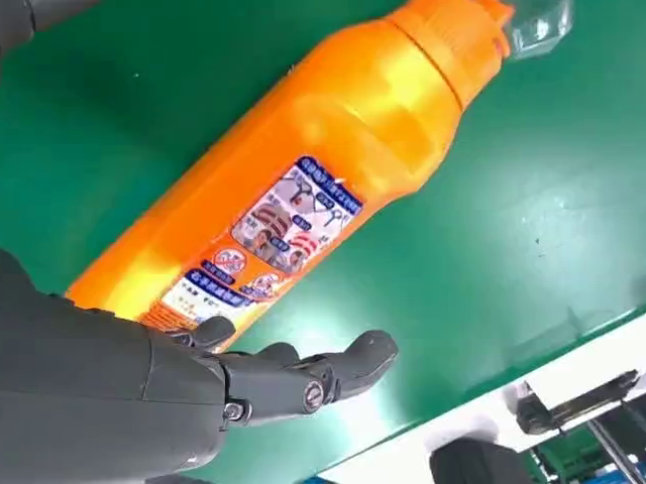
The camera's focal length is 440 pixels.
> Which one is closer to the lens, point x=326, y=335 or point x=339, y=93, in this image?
Point x=339, y=93.
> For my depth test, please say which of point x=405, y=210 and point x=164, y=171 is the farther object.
Point x=405, y=210.
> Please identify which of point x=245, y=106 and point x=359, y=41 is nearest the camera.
Point x=359, y=41.
